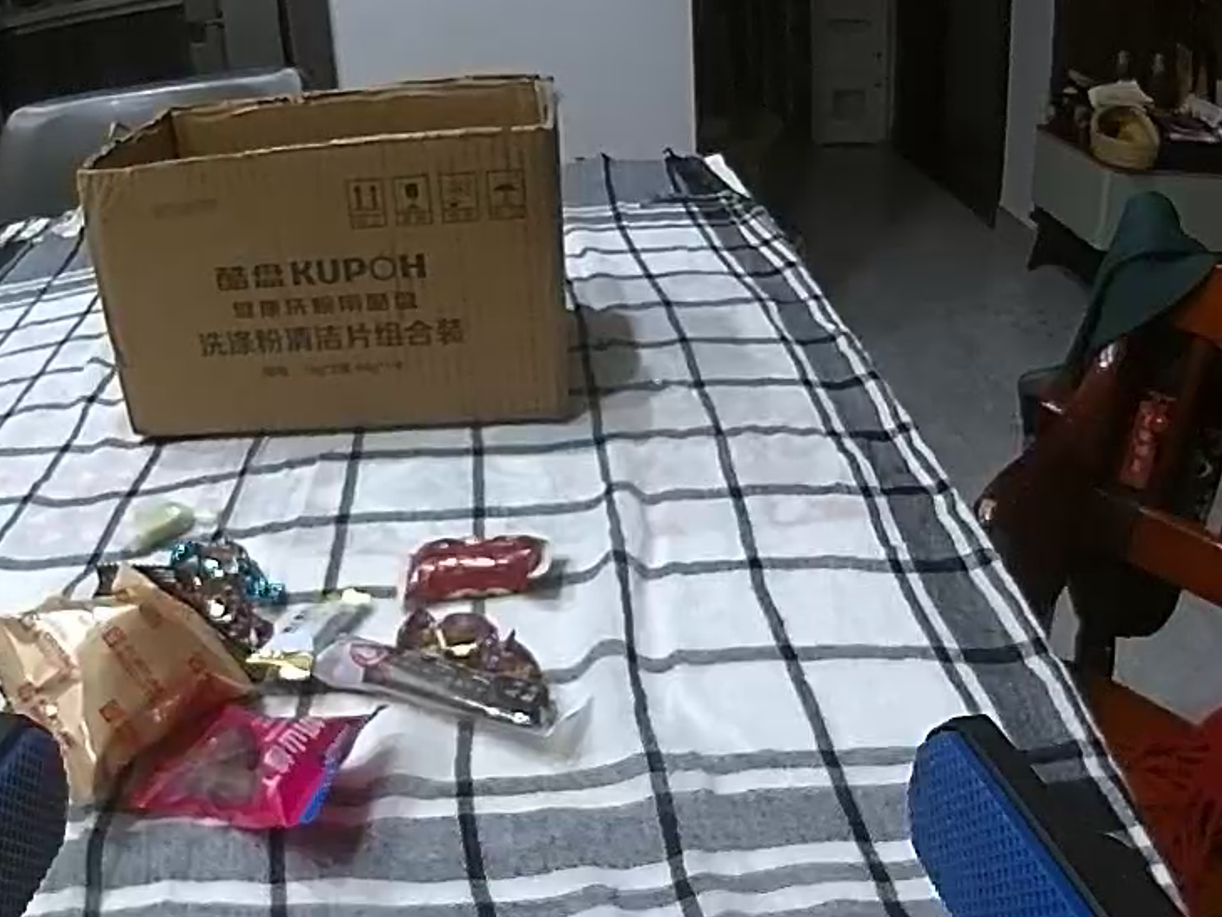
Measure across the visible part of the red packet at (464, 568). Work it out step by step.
Physical size ≈ 5.7 cm
Edge pixels: (406, 577), (551, 556)
Size in pixels = √((551 - 406)² + (577 - 556)²) = 147 px
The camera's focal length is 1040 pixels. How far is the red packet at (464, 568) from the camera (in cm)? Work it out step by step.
Distance from the camera = focal length × physical size / size in pixels = 1040 × 5.7 / 147 = 40.3 cm
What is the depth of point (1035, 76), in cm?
242.3
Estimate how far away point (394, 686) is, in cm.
34.9
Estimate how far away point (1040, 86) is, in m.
2.387
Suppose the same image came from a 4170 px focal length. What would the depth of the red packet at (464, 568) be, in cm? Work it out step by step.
Distance from the camera = focal length × physical size / size in pixels = 4170 × 5.7 / 147 = 161.7 cm
